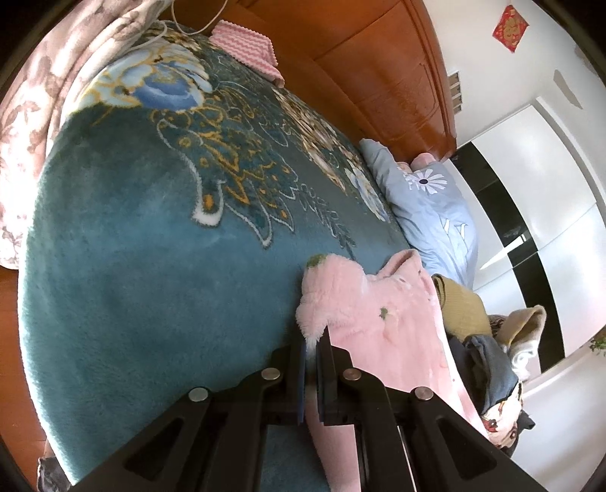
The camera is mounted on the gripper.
The camera is separated from the light blue flowered quilt @ (x=436, y=212) by 0.874 m.
From the viewpoint of this photo, the wooden headboard @ (x=379, y=76) is 0.551 m away.
Looking through the camera, the point at (x=482, y=183) is about 1.382 m away.
Between the point at (x=128, y=234) and the point at (x=494, y=263), the nearer to the camera turns out to be the point at (x=128, y=234).
Between the light blue flowered quilt @ (x=436, y=212) and the wooden headboard @ (x=379, y=76), the distance is 0.602 m.
From where the picture was taken, the point at (x=274, y=70) is about 0.385 m away.
